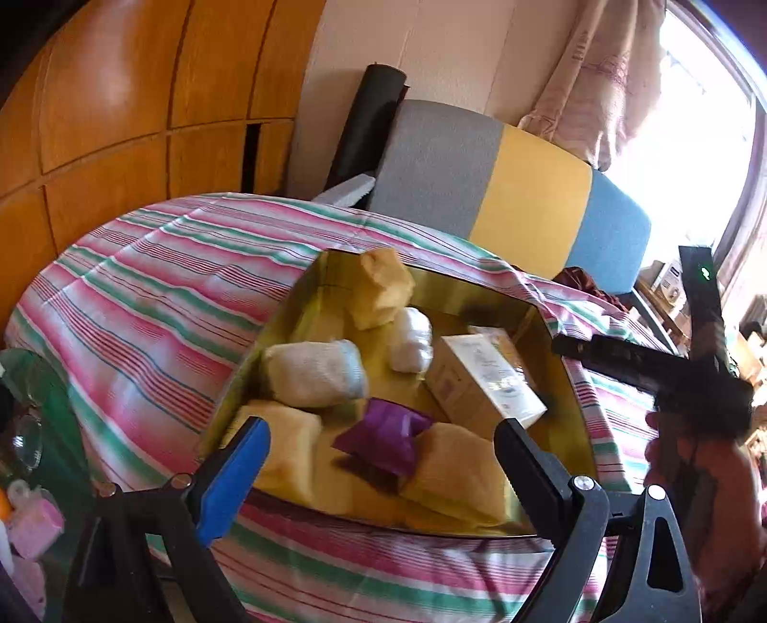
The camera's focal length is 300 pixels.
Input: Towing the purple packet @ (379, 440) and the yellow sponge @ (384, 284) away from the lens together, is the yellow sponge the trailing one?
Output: No.
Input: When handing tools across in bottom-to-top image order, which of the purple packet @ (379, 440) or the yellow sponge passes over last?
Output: The yellow sponge.
